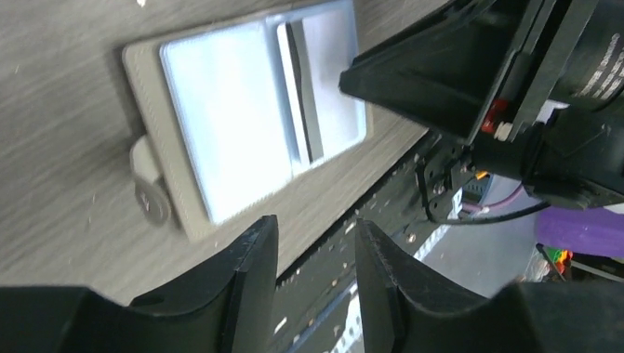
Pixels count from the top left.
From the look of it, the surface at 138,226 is 20.3 cm from the camera.
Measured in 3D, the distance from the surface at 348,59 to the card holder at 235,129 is 8.8 cm.
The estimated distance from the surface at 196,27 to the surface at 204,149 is 5.9 cm.
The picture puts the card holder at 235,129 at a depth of 21.4 cm.
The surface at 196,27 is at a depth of 19.6 cm.
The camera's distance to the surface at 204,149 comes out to 20.5 cm.
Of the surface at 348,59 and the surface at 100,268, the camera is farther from the surface at 348,59.
